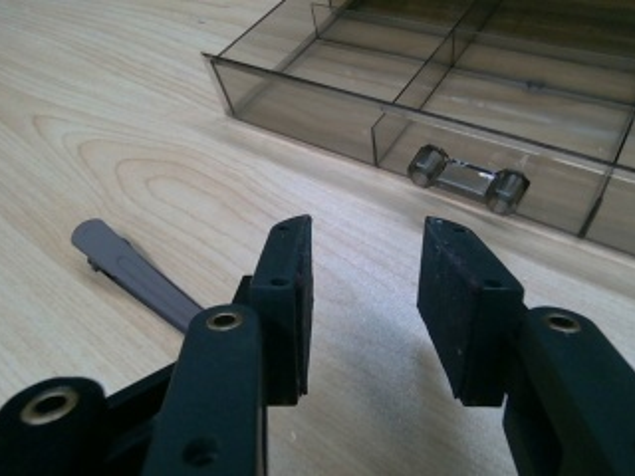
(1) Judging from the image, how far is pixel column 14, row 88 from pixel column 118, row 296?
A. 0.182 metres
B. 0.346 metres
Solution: A. 0.182 metres
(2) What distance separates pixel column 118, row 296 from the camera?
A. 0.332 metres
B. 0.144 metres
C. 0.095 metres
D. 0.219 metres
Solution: B. 0.144 metres
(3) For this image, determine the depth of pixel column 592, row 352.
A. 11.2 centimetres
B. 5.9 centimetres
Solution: B. 5.9 centimetres
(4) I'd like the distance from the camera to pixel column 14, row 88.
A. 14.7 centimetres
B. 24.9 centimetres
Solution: B. 24.9 centimetres
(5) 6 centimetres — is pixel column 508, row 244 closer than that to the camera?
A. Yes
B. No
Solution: B. No
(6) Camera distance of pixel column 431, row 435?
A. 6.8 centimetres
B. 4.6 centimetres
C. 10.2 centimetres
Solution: C. 10.2 centimetres
